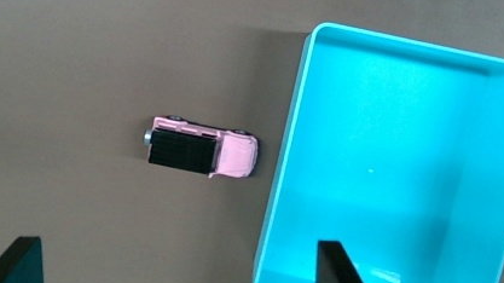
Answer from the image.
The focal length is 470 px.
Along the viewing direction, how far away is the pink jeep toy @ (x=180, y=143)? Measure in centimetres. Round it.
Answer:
The camera is 51 centimetres from the pink jeep toy @ (x=180, y=143).
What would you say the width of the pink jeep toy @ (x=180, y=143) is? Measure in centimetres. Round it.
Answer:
Around 5 centimetres, I'd say.
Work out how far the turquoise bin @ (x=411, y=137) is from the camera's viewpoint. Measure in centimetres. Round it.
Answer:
Estimated at 54 centimetres.
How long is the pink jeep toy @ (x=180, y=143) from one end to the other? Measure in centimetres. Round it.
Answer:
It's 13 centimetres long.
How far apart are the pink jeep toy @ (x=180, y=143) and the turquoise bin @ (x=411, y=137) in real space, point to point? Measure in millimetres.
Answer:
The distance is about 269 millimetres.
